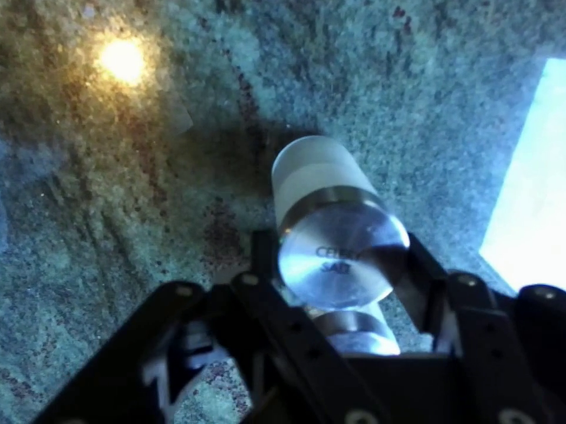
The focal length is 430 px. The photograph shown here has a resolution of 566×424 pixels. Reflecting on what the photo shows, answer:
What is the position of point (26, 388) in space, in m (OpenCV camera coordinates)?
(-0.178, 0.123, 0.288)

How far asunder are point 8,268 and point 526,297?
0.867ft

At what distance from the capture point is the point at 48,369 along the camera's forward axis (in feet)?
0.928

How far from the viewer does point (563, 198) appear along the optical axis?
249mm

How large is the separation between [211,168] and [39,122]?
9.1cm

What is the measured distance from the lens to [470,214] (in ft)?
0.817

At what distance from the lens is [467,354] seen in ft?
0.299

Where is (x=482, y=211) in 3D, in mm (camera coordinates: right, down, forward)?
(110, 0, 249)

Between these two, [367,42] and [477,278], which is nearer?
[477,278]

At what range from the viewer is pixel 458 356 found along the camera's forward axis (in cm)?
9.3

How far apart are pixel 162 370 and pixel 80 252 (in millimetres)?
181

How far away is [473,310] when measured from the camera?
10.8cm

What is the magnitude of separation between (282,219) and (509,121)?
0.145 m

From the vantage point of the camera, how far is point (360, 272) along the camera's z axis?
15.3 centimetres

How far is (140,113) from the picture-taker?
8.56 inches

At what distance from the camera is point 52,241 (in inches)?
9.61

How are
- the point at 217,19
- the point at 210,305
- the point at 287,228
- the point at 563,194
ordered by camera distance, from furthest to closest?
the point at 563,194 → the point at 217,19 → the point at 287,228 → the point at 210,305

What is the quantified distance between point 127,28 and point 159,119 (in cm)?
4.5

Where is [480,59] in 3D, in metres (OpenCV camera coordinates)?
(0.094, -0.074, 0.216)

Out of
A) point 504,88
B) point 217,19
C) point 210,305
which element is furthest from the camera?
point 504,88

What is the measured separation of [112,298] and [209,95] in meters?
0.140

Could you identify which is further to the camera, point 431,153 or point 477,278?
point 431,153
